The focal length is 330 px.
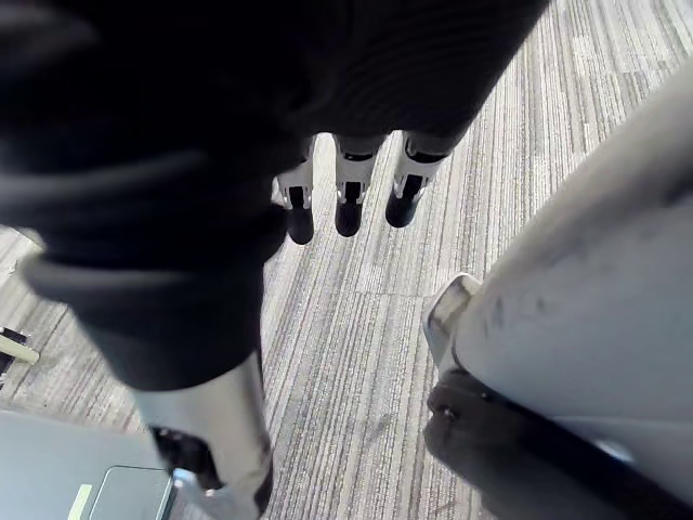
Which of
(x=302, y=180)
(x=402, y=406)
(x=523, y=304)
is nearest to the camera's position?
(x=523, y=304)

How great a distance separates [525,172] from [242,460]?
586 mm

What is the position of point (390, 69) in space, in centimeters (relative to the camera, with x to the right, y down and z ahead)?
(0.8, -3.2, 5.2)

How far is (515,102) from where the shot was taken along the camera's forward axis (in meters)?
0.612

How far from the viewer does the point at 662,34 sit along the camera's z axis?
0.596 meters

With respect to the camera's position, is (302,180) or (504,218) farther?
(504,218)

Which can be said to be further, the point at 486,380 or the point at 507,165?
the point at 507,165

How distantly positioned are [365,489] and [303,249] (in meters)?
0.366

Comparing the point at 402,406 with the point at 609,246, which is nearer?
the point at 609,246

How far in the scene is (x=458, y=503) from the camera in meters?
0.320

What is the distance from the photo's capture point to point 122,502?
337mm

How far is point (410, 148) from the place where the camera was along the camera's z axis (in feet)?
0.344

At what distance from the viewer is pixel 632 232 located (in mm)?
47

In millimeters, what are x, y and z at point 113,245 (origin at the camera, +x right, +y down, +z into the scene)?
(-28, -3, 41)

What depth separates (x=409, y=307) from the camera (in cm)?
44.9

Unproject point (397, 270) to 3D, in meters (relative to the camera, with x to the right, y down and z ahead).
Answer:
(0.091, -0.003, 0.487)

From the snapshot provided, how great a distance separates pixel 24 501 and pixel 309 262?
1.368 feet

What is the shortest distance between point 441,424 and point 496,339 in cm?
2.9

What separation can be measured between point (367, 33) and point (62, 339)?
0.836m

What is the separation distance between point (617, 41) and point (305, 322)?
810 mm

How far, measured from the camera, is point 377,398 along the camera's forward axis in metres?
0.397

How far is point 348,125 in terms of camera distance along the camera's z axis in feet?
0.208

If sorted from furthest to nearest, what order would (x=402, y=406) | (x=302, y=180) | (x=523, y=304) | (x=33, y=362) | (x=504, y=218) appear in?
(x=33, y=362)
(x=504, y=218)
(x=402, y=406)
(x=302, y=180)
(x=523, y=304)
